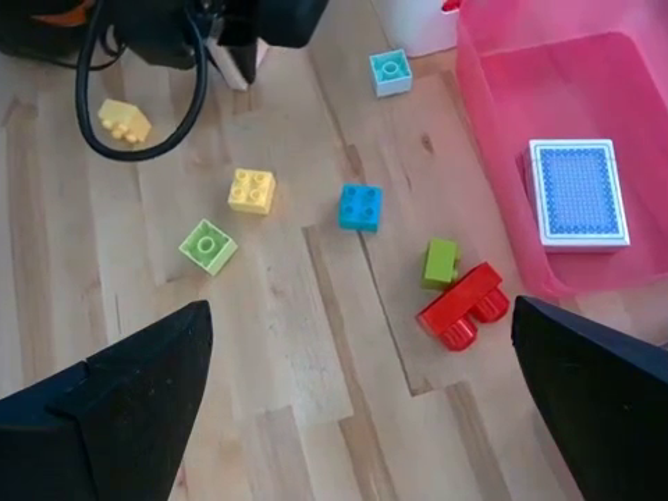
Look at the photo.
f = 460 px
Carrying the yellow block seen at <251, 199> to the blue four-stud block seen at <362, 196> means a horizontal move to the right in the frame.
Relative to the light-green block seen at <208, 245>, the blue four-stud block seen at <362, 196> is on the right in the image.
